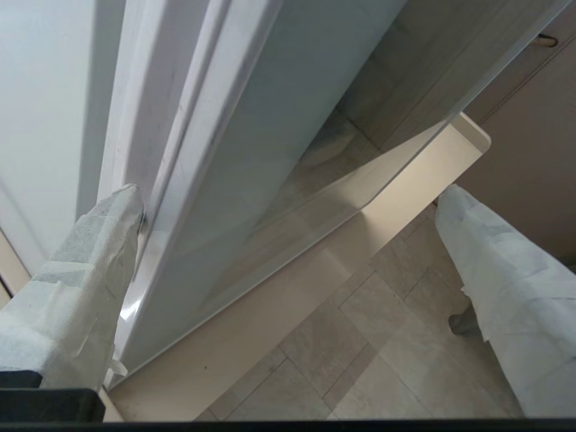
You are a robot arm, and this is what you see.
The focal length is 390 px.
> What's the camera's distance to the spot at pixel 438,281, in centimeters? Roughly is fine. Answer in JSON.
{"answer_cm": 189}
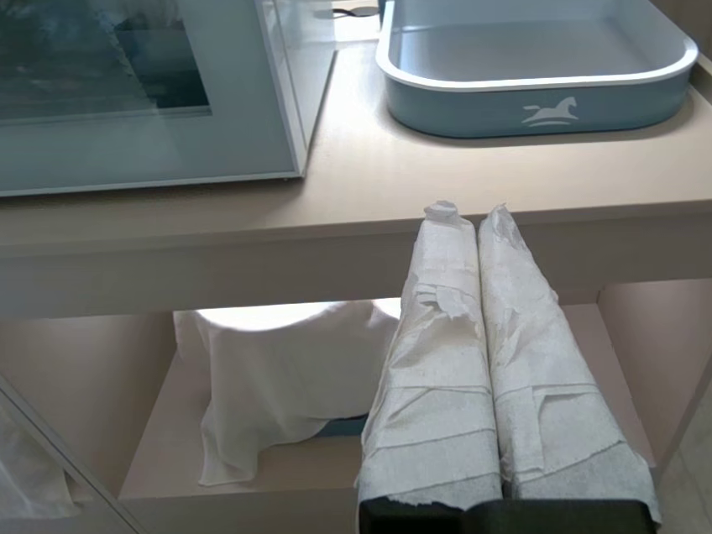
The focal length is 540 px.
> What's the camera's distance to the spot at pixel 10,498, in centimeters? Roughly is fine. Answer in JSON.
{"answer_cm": 88}
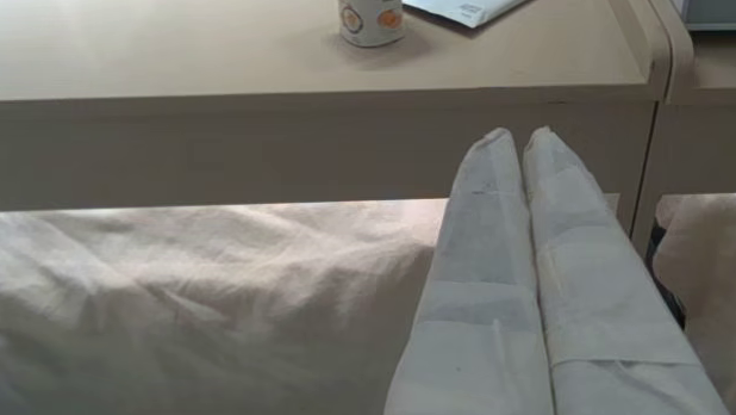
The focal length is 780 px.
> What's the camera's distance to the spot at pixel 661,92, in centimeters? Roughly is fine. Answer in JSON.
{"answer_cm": 52}
